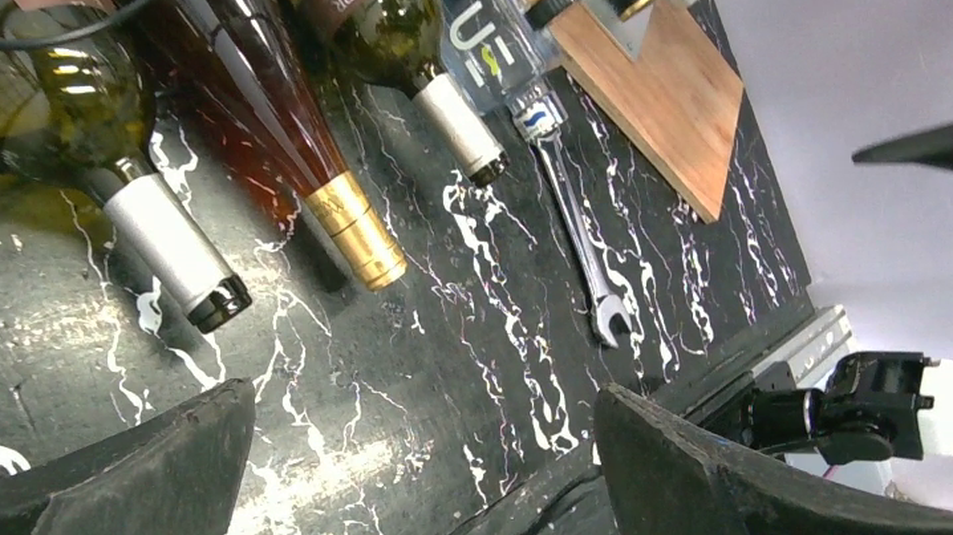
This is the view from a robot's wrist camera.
With the camera held level facing south, which way from centre lies the gold-foiled wine bottle at (278, 129), east or west?
(a) west
(b) east
b
For 'the gripper does not have the gold-foiled wine bottle at (278, 129) on its ___ side' to be accurate in the camera view, which word goes in the blank, right or left?
(a) left
(b) right
b
Should the gripper head left in the camera's view if it wants to get sideways closer to the green wine bottle at (157, 235)?
(a) no
(b) yes
b
